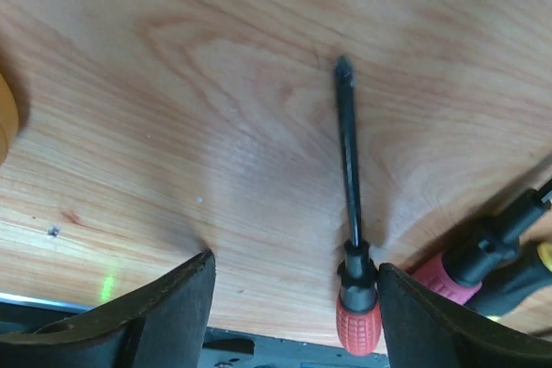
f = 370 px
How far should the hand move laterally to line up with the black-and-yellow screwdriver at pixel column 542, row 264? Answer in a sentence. Taken left-right from the claw, the black-and-yellow screwdriver at pixel column 542, row 264 is located 9.3 centimeters to the right.
